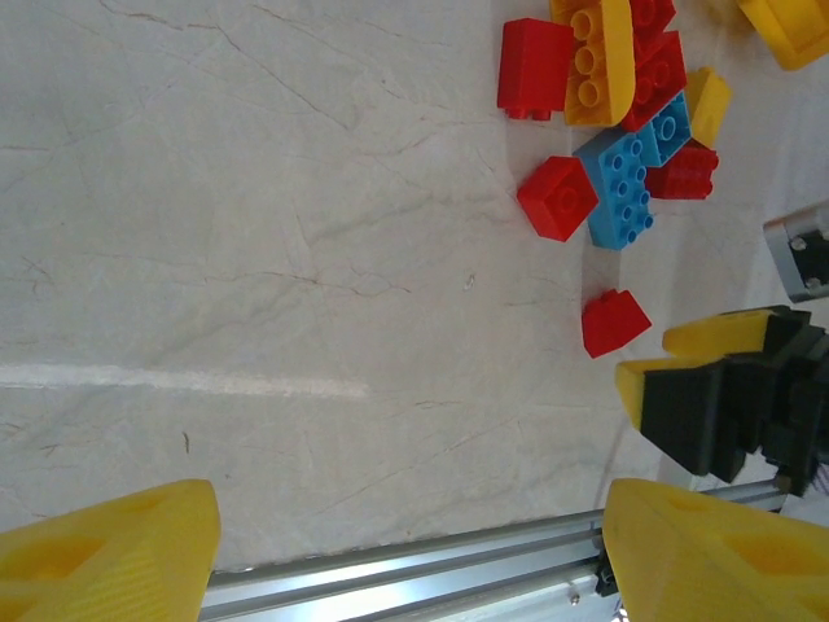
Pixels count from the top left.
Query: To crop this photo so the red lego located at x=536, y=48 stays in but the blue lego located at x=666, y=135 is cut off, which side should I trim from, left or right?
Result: Right
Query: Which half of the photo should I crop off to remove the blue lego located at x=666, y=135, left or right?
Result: Right
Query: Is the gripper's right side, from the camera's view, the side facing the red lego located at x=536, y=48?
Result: Yes
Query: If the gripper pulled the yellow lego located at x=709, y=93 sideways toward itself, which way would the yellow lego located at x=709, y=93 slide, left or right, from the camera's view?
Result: Left
